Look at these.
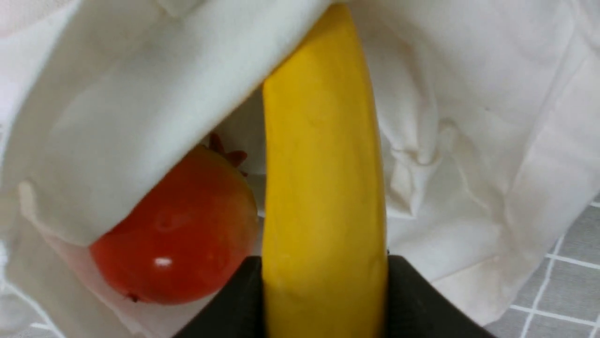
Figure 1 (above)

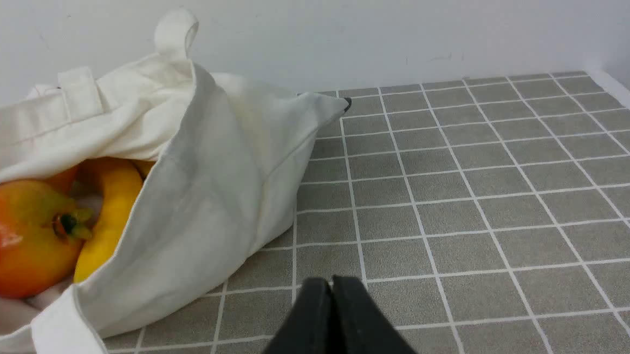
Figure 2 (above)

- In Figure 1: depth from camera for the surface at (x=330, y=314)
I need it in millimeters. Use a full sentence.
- In camera coordinates, the surface at (x=330, y=314) has a depth of 84 millimetres.
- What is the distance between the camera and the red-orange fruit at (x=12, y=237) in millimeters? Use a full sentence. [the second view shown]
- Relative to the camera, the red-orange fruit at (x=12, y=237) sits at a depth of 312 millimetres.
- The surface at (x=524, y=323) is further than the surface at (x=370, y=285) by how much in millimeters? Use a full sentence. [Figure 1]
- The depth of the surface at (x=524, y=323) exceeds that of the surface at (x=370, y=285) by 193 millimetres.
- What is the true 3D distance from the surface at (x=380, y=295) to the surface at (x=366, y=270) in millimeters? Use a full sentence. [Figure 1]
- In the real scene, the surface at (x=380, y=295) and the surface at (x=366, y=270) are separated by 8 millimetres, point to point.
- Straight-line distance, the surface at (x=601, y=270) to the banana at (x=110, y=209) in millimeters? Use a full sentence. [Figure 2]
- As the crow flies, the surface at (x=601, y=270) to the banana at (x=110, y=209) is 351 millimetres.
